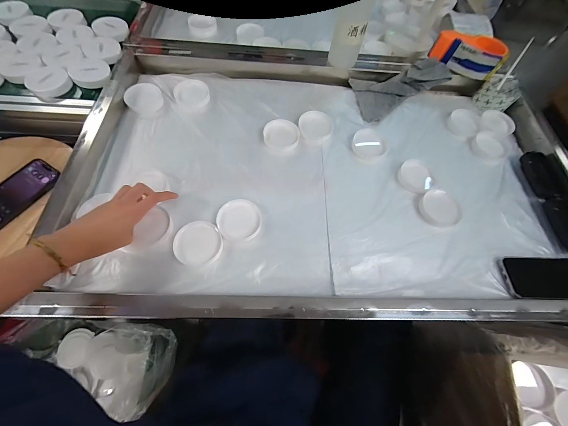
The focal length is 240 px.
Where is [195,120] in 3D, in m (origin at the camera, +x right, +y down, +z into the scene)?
(-0.197, -0.206, 0.537)

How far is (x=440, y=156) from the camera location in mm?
542

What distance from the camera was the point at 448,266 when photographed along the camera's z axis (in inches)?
16.90

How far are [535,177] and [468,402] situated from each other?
1.533 feet

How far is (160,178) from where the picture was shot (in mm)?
463

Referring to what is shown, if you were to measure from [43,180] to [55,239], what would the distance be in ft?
0.81

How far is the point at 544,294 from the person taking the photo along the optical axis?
0.49 metres

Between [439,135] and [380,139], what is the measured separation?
0.14m

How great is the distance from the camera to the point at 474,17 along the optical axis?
2.197 feet

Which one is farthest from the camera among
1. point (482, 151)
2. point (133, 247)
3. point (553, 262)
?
point (482, 151)

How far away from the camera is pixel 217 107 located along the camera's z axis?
56.0 cm

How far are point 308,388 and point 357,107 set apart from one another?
602 millimetres

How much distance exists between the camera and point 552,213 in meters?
0.49

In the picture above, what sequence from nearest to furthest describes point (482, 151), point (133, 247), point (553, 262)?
point (133, 247) → point (553, 262) → point (482, 151)

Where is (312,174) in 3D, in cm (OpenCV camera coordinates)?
(5.9, -8.0, 50.0)

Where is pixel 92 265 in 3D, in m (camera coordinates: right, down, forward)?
(-0.307, 0.084, 0.387)

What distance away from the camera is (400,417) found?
449 millimetres

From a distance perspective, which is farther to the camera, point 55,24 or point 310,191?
point 55,24

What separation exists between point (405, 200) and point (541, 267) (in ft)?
0.94

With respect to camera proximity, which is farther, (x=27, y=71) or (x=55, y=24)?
(x=55, y=24)

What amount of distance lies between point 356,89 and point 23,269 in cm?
69.7

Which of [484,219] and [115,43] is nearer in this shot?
[484,219]

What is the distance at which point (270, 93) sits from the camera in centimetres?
58.3
